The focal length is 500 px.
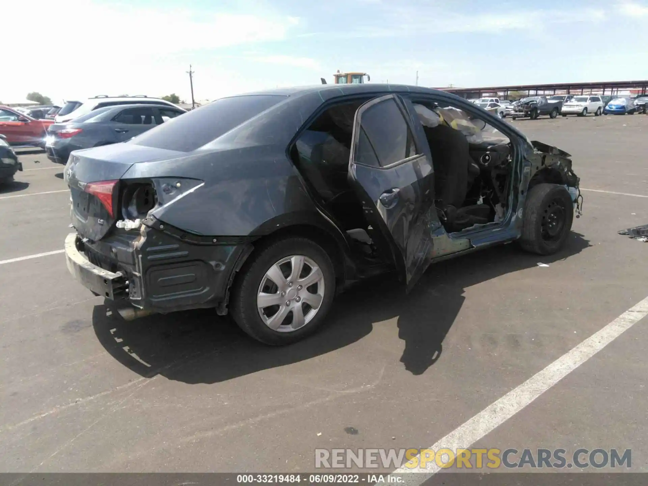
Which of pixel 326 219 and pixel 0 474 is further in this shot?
pixel 326 219

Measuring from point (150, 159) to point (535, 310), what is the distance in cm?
316

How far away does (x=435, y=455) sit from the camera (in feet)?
8.21

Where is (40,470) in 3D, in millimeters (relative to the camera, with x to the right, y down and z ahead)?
(-1365, 1097, 2414)

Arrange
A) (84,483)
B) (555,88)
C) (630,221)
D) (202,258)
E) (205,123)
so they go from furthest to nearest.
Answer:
(555,88), (630,221), (205,123), (202,258), (84,483)

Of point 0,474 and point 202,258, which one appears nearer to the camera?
point 0,474

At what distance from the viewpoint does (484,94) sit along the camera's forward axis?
2461 inches

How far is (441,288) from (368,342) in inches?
48.7

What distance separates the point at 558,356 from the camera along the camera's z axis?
3.38 metres

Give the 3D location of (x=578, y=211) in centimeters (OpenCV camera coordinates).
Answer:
(306, -38, 602)

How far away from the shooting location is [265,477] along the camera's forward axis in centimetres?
237

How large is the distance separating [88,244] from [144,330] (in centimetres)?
78

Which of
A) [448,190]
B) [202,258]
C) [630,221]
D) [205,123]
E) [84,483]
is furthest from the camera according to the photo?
[630,221]

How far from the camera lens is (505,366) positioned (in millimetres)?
3281

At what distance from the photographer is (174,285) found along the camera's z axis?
2998 millimetres

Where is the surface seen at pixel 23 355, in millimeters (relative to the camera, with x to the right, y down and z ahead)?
(-2061, 774, 3436)

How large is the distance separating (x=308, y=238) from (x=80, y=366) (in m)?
1.73

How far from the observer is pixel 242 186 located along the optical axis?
3.11 metres

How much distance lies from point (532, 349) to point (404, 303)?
3.61 ft

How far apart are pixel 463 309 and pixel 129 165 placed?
9.11ft

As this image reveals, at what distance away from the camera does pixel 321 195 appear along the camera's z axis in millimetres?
3941

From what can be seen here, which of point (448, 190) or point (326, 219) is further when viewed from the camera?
point (448, 190)

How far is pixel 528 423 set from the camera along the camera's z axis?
2.72 m
